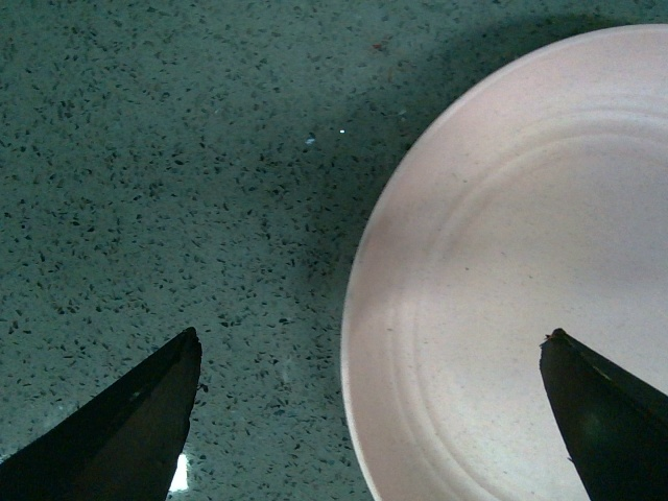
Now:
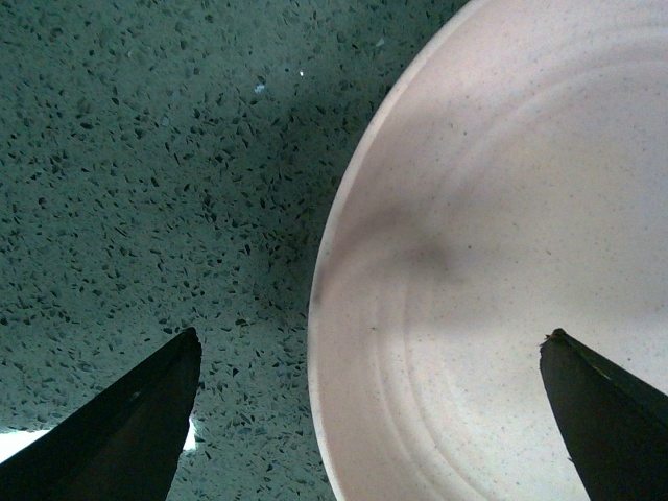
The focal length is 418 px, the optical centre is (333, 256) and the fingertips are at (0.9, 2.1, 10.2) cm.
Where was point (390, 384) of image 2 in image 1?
[400, 378]
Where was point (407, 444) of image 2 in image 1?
[413, 429]
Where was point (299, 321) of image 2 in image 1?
[329, 323]
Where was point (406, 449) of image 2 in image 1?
[412, 433]
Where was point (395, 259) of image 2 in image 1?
[408, 275]
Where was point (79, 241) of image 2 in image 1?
[163, 249]
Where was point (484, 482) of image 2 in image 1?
[477, 469]
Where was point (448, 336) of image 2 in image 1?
[449, 340]
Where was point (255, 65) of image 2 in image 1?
[308, 124]
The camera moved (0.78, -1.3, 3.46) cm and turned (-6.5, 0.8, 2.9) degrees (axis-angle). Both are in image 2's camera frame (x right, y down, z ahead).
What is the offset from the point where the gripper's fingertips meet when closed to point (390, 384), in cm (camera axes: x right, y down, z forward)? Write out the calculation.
In image 1: (400, 378)
Lens distortion: small
Corrected for the turn = (400, 378) rotated by (6.5, -0.8, -2.9) degrees = (397, 325)
Shift in y = 325 - 384 = -59 px
Pixels from centre = 325 - 256 = 69 px
Depth = (focal length · move down - pixels from centre · move ahead) / shift = (418 · (-1.3) - 69 · 3.46) / (-59) = (-543.4 - 238.74) / (-59) = -782.14 / (-59) = 13.3 cm
Right of the camera = (x - centre x) · depth / focal length = (390 - 333) · 13.3 / 418 = 1.8 cm
Down from the camera = (y - centre y) · depth / focal length = (384 - 256) · 13.3 / 418 = 4.1 cm
Offset = (right, down, depth) - fingertips = (1.8, 4.1, 13.3) - (0.9, 2.1, 10.2) = (0.9, 2.0, 3.1) cm
Between the fingers? no
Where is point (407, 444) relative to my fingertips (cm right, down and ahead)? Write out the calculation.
In image 1: (413, 429)
Lens distortion: small
Corrected for the turn = (413, 429) rotated by (6.5, -0.8, -2.9) degrees = (411, 371)
Shift in y = 371 - 444 = -73 px
Pixels from centre = 371 - 256 = 115 px
Depth = (focal length · move down - pixels from centre · move ahead) / shift = (418 · (-1.3) - 115 · 3.46) / (-73) = (-543.4 - 397.9) / (-73) = -941.3 / (-73) = 12.9 cm
Right of the camera = (x - centre x) · depth / focal length = (407 - 333) · 12.9 / 418 = 2.3 cm
Down from the camera = (y - centre y) · depth / focal length = (444 - 256) · 12.9 / 418 = 5.8 cm
Offset = (right, down, depth) - fingertips = (2.3, 5.8, 12.9) - (0.9, 2.1, 10.2) = (1.4, 3.7, 2.7) cm
Between the fingers? no
